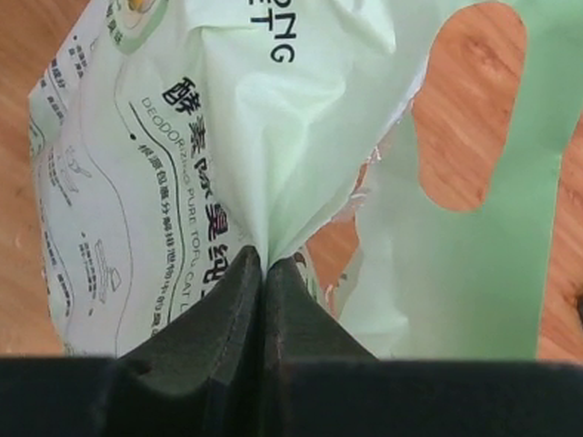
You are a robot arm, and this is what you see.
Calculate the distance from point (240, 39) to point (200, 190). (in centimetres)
4.5 cm
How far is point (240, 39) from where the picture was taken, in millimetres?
147 mm
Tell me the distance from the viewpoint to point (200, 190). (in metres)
0.168 m
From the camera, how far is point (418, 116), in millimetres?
456 mm
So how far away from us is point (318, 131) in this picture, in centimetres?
14.4 cm
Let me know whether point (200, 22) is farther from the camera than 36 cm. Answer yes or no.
no
